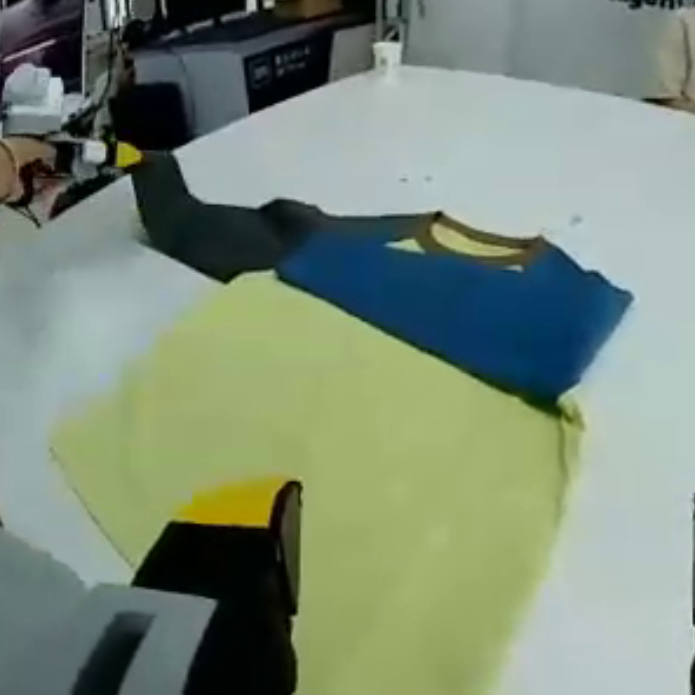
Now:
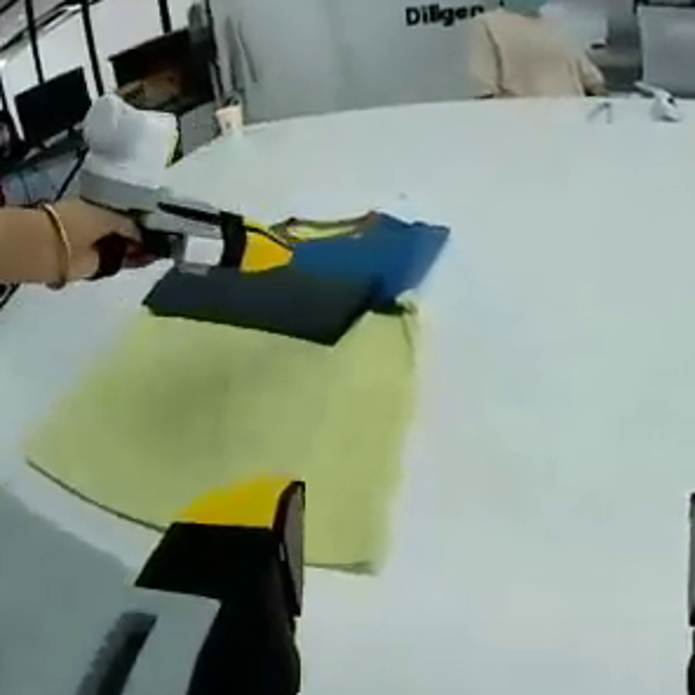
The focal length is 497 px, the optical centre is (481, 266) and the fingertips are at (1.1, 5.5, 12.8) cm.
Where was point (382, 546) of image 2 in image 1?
out of view
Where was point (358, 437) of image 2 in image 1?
[468, 585]
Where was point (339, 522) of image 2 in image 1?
[420, 693]
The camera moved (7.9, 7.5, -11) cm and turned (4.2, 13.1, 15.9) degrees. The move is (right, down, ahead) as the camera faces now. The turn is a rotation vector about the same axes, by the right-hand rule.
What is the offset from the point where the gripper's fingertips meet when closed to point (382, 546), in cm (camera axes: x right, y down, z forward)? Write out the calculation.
Match in image 1: out of view, so can't triangulate
Estimated depth ≈ 25.4 cm
Right of the camera ≈ -5.8 cm
Down from the camera ≈ 16.4 cm
From the fingertips = (right, down, depth) − fingertips = (-5.8, 16.4, 25.4) − (1.1, 5.5, 12.8) = (-6.9, 10.9, 12.6) cm
Would closing now pinch that exact spot? no
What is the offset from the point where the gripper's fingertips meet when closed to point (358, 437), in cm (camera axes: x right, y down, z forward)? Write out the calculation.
Match in image 1: (468, 585)
Lens distortion: too large to triangulate
Estimated depth ≈ 32.8 cm
Right of the camera ≈ -8.7 cm
Down from the camera ≈ 12.1 cm
From the fingertips = (right, down, depth) − fingertips = (-8.7, 12.1, 32.8) − (1.1, 5.5, 12.8) = (-9.8, 6.6, 20.0) cm
Would closing now pinch that exact spot? no
